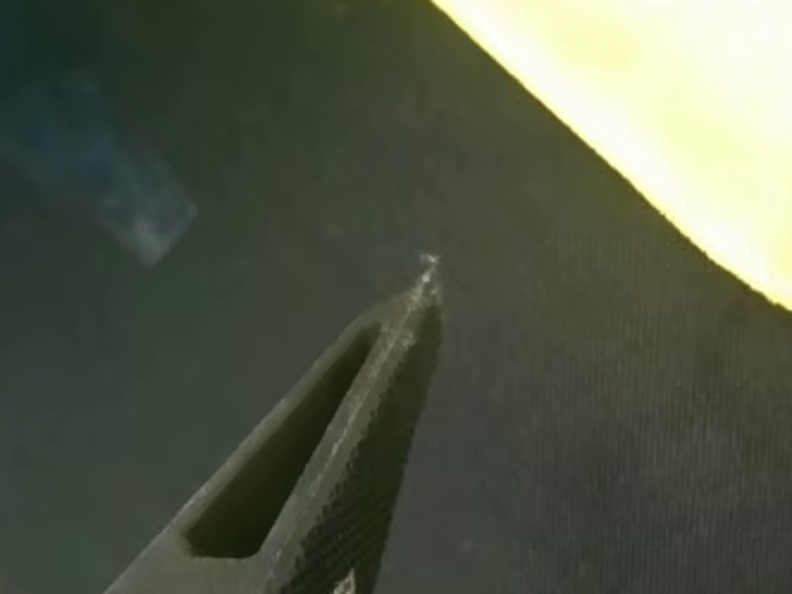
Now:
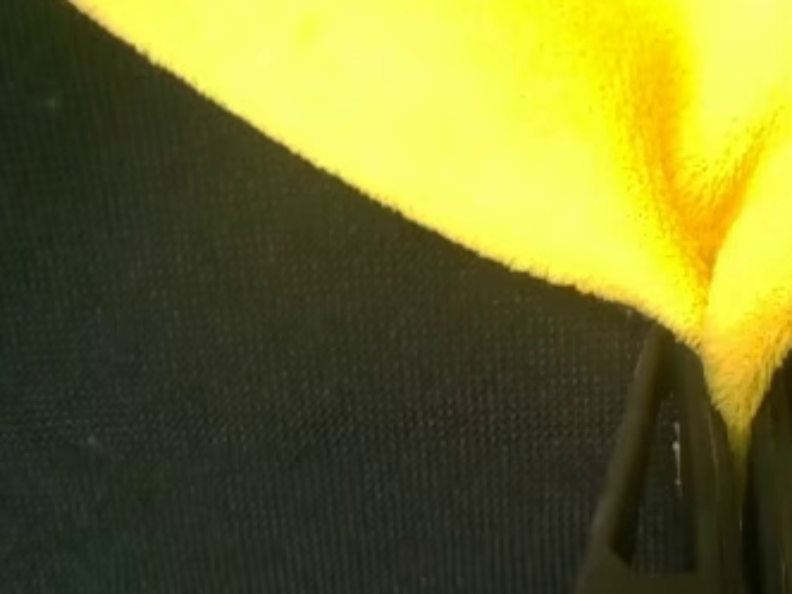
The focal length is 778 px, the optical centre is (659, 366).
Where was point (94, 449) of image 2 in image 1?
[330, 233]
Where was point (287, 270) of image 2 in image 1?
[473, 121]
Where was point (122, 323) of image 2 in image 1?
[362, 150]
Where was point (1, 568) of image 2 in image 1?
[255, 313]
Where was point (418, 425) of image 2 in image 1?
[545, 227]
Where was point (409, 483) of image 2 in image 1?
[535, 266]
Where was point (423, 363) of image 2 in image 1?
[553, 186]
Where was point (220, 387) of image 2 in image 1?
[420, 195]
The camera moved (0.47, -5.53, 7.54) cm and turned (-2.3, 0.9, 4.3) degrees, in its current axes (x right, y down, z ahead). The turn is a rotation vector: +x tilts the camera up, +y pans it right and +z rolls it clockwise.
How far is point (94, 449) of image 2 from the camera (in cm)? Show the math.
Same point in image 1: (330, 233)
Lens distortion: too large to triangulate
Depth ≈ 14.3 cm
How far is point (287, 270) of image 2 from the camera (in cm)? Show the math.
Same point in image 1: (473, 121)
Lens distortion: small
Corrected for the turn = (473, 121) rotated by (2.3, -0.9, -4.3) degrees = (438, 101)
Disparity in y = 101 - 270 = -169 px
Pixels from centre = 101 - 366 = -265 px
Depth = (focal length × move down - pixels from centre × move ahead) / disparity = (778 × (-5.53) - (-265) × 7.54) / (-169) = (-4302.34 - (-1998.1)) / (-169) = -2304.24 / (-169) = 13.6 cm
